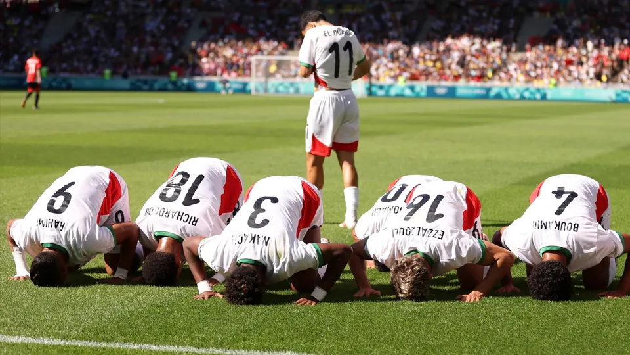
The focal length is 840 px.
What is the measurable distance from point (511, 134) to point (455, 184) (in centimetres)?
1592

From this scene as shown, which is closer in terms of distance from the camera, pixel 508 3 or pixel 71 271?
pixel 71 271

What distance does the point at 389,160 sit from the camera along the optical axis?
15820 millimetres

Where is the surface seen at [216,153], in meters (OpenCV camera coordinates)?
(-1.93, -0.47, 16.38)

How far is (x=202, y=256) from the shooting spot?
5855 millimetres

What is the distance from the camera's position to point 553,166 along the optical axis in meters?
14.9

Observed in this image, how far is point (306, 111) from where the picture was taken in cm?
3144

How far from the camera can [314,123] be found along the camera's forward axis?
30.2ft

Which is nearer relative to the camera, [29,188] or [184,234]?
[184,234]

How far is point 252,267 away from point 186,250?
0.71 meters

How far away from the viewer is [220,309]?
5.63 metres

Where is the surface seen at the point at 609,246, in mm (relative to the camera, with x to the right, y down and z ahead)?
(2123, 499, 6039)

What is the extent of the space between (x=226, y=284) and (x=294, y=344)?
96 cm

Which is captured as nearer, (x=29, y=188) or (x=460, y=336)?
(x=460, y=336)

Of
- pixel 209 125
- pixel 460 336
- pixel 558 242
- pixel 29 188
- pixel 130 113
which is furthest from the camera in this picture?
pixel 130 113

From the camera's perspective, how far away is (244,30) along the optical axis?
5647 centimetres

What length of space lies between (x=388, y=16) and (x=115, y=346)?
171ft

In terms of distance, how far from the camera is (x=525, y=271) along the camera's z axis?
7.17 m

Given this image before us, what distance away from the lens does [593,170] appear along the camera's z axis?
47.4 feet

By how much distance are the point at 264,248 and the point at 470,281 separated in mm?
1703

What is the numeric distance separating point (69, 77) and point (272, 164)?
137ft

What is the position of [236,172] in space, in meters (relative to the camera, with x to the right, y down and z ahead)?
(-0.67, -0.04, 7.14)

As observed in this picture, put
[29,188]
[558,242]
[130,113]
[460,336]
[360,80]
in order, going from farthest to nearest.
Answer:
[360,80] → [130,113] → [29,188] → [558,242] → [460,336]
